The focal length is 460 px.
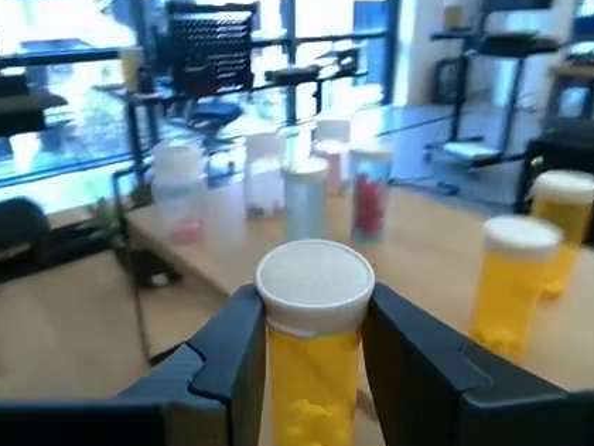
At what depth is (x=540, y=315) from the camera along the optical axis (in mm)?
233

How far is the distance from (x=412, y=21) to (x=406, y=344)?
16.848 feet

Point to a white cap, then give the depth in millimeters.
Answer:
[316,283], 98 millimeters

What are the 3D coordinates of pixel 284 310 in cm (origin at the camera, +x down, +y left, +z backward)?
(1.8, 0.3, -9.3)

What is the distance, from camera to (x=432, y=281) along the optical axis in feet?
0.86

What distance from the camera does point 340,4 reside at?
4.40 metres

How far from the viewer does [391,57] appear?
4831 millimetres

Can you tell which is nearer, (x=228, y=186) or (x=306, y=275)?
(x=306, y=275)

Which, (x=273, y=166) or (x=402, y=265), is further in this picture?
(x=273, y=166)

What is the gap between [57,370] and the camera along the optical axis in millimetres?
391

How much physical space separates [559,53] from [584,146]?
1090 mm

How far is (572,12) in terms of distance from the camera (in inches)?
144.61

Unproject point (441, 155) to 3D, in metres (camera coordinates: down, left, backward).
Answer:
(-0.551, -1.172, -3.788)

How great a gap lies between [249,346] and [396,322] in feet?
0.09

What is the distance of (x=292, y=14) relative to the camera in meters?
4.03

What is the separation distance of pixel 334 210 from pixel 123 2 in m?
3.54

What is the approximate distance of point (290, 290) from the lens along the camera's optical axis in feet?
0.32

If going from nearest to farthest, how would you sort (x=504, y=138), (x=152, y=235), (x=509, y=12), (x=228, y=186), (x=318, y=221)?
1. (x=318, y=221)
2. (x=152, y=235)
3. (x=228, y=186)
4. (x=509, y=12)
5. (x=504, y=138)
